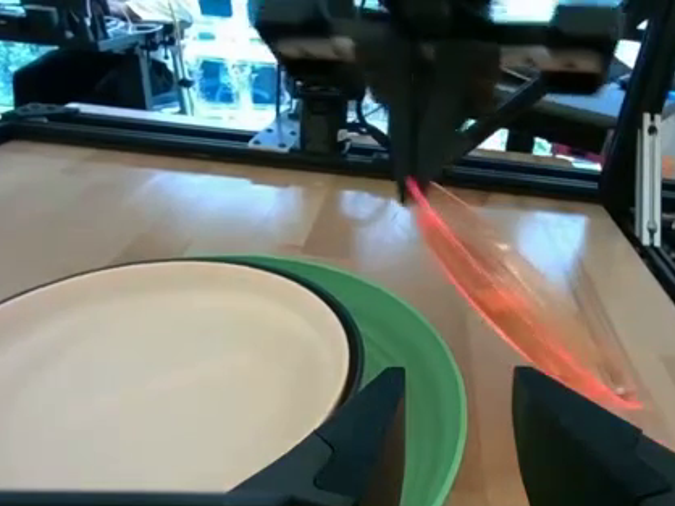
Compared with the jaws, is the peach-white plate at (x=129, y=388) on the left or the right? left
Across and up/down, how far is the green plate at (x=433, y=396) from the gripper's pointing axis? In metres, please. right: 0.002 metres and down: 0.085 metres
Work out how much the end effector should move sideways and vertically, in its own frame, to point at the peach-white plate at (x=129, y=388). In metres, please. left: 0.157 metres and down: 0.083 metres
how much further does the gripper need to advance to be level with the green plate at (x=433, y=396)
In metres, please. approximately 0.139 metres
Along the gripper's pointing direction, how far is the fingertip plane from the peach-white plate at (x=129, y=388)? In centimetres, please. approximately 14.3 centimetres
